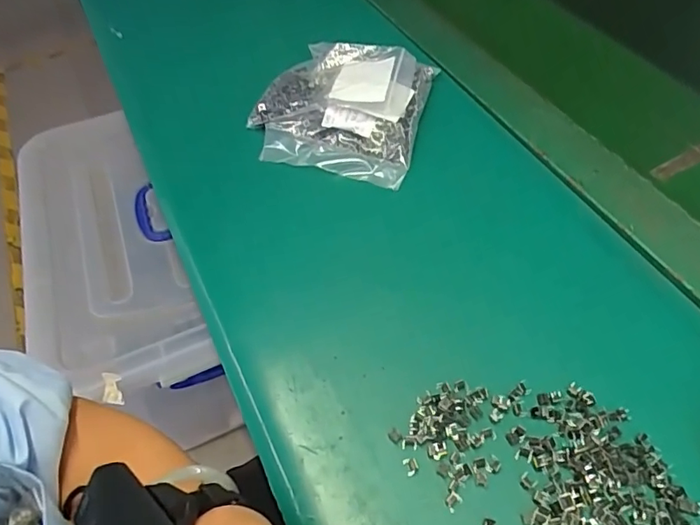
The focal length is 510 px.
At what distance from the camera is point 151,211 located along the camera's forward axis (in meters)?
0.917

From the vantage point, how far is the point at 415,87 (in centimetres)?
47.6

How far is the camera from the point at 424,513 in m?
0.273

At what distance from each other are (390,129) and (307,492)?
29.6 cm

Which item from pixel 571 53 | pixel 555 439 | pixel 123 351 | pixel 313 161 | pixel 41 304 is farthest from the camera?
pixel 571 53

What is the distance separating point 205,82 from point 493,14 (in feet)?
2.015

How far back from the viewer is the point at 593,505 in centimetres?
26.5

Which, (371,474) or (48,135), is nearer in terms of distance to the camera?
(371,474)

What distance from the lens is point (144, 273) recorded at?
0.845m

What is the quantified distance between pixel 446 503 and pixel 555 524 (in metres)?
0.058

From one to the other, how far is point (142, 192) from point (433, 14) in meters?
0.603

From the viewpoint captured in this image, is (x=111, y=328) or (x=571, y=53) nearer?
(x=111, y=328)

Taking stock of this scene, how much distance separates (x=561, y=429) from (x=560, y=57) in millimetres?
1006

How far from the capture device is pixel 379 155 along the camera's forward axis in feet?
1.443

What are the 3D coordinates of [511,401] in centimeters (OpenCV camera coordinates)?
(9.9, 8.5, 30.4)

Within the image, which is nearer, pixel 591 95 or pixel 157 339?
pixel 157 339

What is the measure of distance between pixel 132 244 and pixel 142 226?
0.127ft

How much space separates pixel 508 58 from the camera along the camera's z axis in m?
1.040

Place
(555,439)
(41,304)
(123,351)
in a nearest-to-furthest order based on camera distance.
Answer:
(555,439)
(123,351)
(41,304)

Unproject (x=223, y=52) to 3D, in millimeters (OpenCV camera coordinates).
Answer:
(-248, -415, 1028)

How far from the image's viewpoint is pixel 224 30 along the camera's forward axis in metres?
0.948

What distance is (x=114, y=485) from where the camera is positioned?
0.259 m

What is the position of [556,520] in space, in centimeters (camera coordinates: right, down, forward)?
(11.0, 13.7, 26.3)
